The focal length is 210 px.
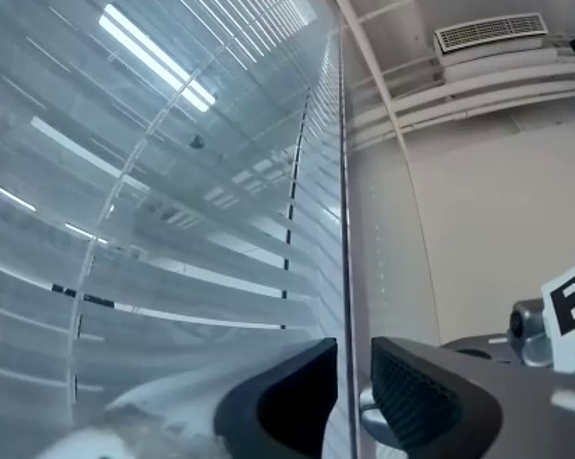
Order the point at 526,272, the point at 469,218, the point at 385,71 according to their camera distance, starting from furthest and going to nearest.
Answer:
the point at 385,71
the point at 469,218
the point at 526,272

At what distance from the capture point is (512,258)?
2.996 ft

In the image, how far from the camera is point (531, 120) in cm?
95.1

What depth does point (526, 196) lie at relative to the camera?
0.920 metres

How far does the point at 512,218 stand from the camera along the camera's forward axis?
0.971m

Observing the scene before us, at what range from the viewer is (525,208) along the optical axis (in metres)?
0.913

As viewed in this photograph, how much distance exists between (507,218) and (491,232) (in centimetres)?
17.2

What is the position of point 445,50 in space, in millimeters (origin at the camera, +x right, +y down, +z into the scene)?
(1094, -1392, 992)

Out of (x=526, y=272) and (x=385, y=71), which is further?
(x=385, y=71)

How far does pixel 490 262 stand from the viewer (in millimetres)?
1019

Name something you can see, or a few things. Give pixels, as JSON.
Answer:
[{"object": "vent", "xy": [489, 34]}, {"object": "wand", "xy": [346, 216]}]

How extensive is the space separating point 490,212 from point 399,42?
1.681 m

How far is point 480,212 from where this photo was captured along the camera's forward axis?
3.778ft

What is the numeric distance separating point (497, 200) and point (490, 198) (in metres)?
0.057

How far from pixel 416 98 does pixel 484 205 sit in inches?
40.38

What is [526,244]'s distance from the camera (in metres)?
0.860

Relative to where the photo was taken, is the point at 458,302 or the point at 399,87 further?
the point at 399,87

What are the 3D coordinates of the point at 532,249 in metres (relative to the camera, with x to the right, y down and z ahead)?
(1.648, 0.150, 0.826)
